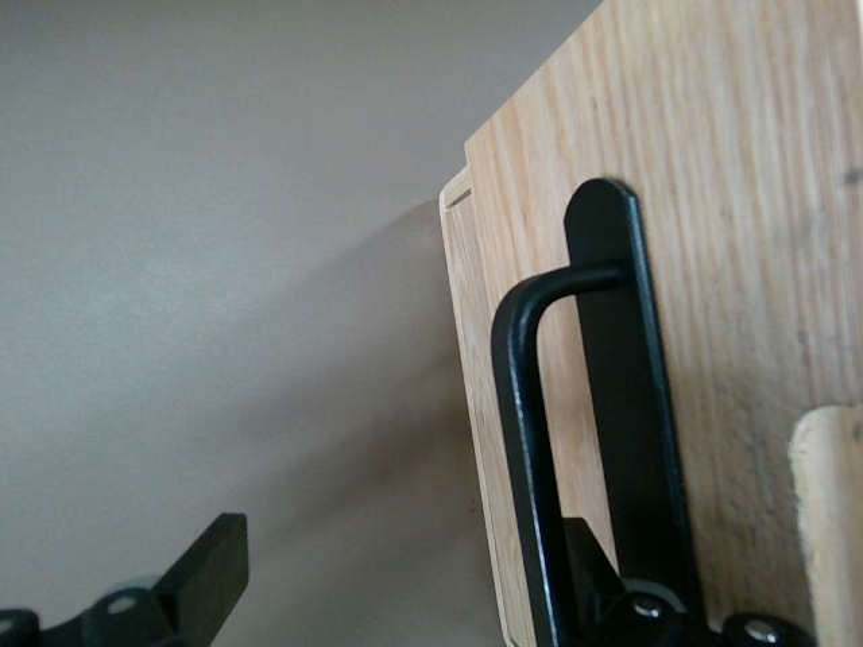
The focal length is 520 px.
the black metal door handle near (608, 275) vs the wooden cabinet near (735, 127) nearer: The wooden cabinet
